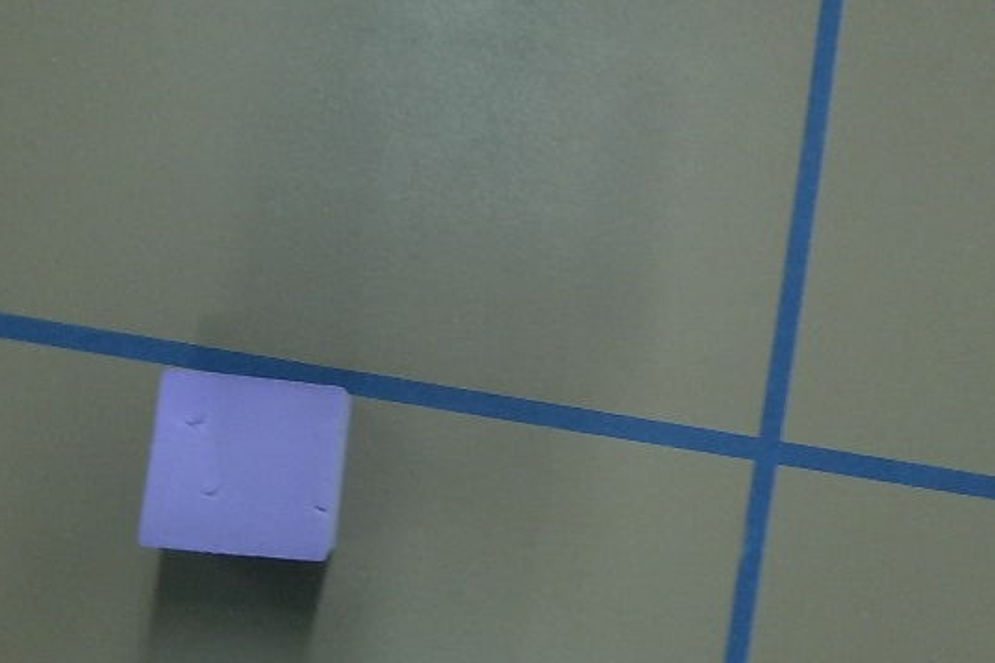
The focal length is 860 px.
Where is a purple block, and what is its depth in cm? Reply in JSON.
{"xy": [247, 452], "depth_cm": 28.8}
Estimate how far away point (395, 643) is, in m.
0.347
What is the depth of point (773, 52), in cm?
38.0
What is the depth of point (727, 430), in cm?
36.6
